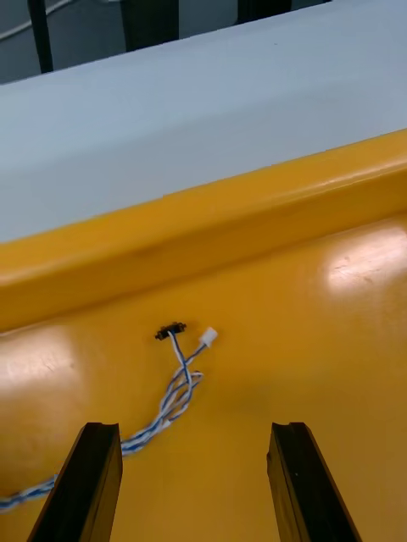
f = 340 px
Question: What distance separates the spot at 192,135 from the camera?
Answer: 196 millimetres.

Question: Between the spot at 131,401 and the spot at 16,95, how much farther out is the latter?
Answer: 38 millimetres.

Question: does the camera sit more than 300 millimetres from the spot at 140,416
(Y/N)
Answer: N.

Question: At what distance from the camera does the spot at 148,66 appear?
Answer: 205 millimetres.

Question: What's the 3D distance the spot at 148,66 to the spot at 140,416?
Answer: 202 millimetres.

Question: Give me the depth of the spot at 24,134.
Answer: 196 millimetres.

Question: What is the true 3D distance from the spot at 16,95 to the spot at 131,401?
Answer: 192 millimetres.

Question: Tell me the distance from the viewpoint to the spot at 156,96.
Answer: 201 millimetres.

